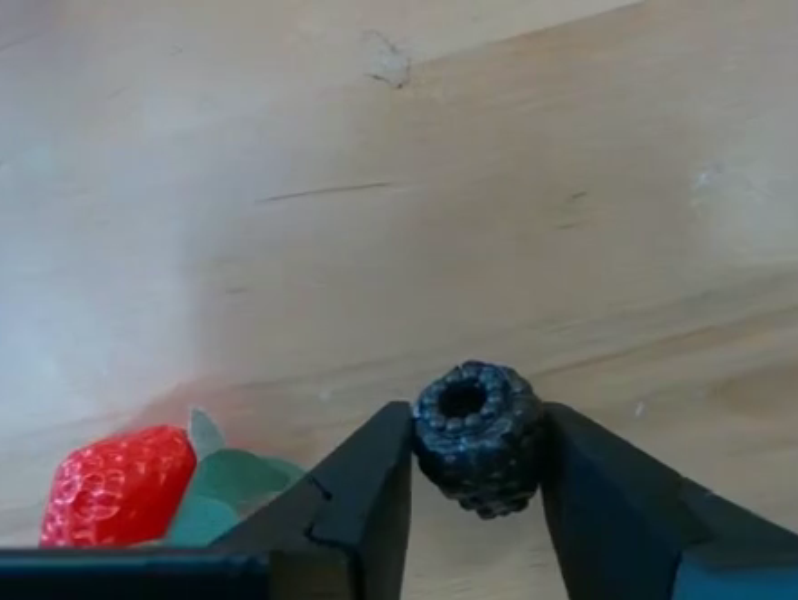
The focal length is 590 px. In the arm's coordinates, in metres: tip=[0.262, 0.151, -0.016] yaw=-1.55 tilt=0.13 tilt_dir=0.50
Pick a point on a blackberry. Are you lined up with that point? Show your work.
Blackberry: pixel (477, 440)
Where the gripper would land: (486, 432)
Offset right in the picture: about -0.002 m
Offset up in the picture: about 0.005 m
Picture right, in the arm's axes = (cos(yaw), sin(yaw)) = (cos(-1.55), sin(-1.55)) = (0.021, -1.000)
Picture up, in the arm's axes = (-sin(yaw), cos(yaw)) = (1.000, 0.021)
Move = offset right * picture right + offset up * picture up = -0.002 * (0.021, -1.000) + 0.005 * (1.000, 0.021) = (0.005, 0.002) m
Target = tip + move = (0.262, 0.151) + (0.005, 0.002) = (0.267, 0.153) m
Length of the move = sqrt(0.005^2 + 0.002^2) = 0.005 m
Lined up (within 0.02 m)? 0.005 < 0.02, so yes
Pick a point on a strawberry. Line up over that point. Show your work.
Strawberry: pixel (118, 487)
Where the gripper would land: (486, 432)
Offset right in the picture: about -0.061 m
Offset up in the picture: about -0.004 m
Picture right, in the arm's axes = (cos(yaw), sin(yaw)) = (cos(-1.55), sin(-1.55)) = (0.021, -1.000)
Picture up, in the arm's axes = (-sin(yaw), cos(yaw)) = (1.000, 0.021)
Move = offset right * picture right + offset up * picture up = -0.061 * (0.021, -1.000) + (-0.004) * (1.000, 0.021) = (-0.005, 0.061) m
Target = tip + move = (0.262, 0.151) + (-0.005, 0.061) = (0.257, 0.212) m
Length of the move = sqrt((-0.005)^2 + 0.061^2) = 0.061 m
Lined up before moving (within 0.02 m)? 0.061 >= 0.02, so no
